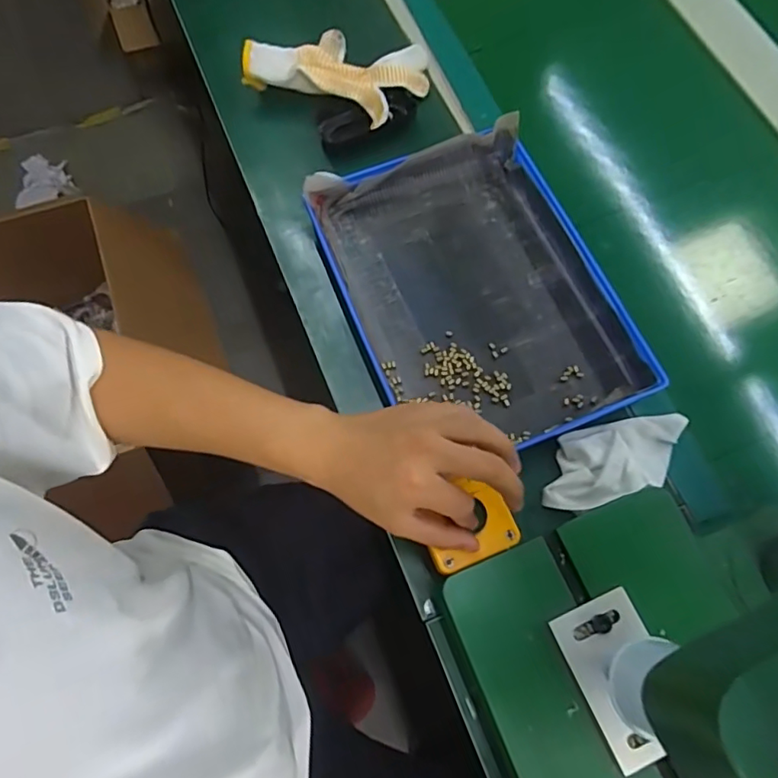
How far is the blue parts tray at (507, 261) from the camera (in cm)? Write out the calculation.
Opposite edges: (421, 151), (551, 439)
Actual span ≈ 30.6 cm
Apparent span = √((551 - 421)² + (439 - 151)²) = 316 px
Focal length ≈ 550 px
Depth = focal length · actual span / apparent span = 550 · 30.6 / 316 = 53.3 cm
